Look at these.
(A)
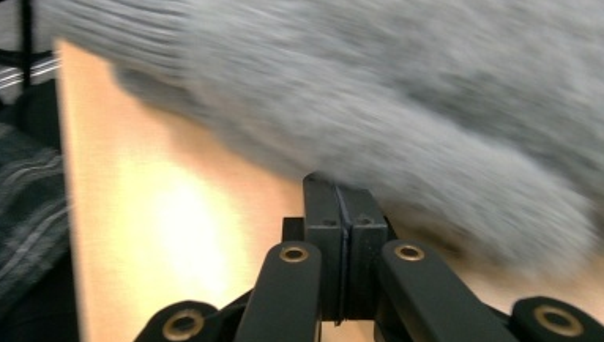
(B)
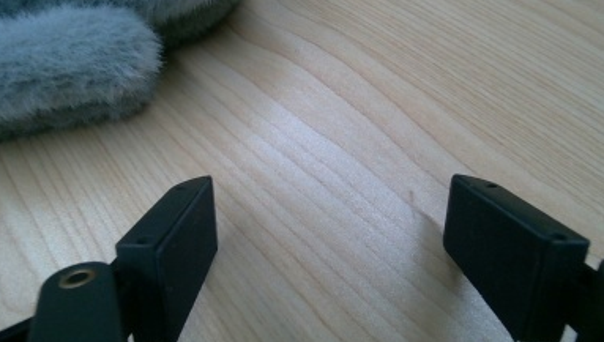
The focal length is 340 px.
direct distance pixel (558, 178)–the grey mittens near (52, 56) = 17.0 centimetres
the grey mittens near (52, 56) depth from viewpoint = 10.4 centimetres
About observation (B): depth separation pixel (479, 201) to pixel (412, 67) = 6.3 centimetres
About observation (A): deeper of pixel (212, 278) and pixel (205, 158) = pixel (205, 158)
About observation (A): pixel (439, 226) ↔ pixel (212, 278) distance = 6.9 centimetres
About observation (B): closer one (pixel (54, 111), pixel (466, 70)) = pixel (54, 111)
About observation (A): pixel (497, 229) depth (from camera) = 9.4 centimetres
